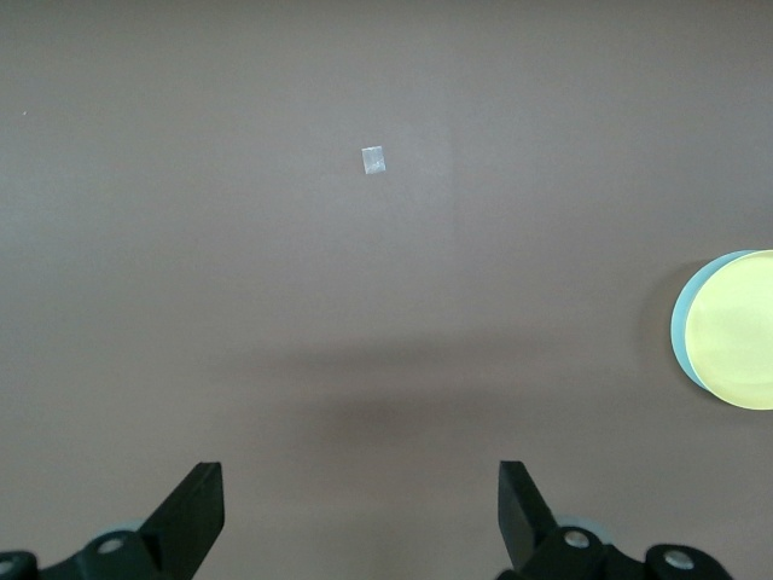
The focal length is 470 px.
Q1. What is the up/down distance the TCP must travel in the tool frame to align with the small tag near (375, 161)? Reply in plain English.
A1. Roughly 18.4 centimeters up.

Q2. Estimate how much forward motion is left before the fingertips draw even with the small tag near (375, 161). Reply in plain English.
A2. I'd say 39.9 centimeters.

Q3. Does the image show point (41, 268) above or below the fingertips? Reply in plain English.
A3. Point (41, 268) appears above the fingertips in the image.

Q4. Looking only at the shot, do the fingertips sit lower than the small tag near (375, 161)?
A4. Yes.

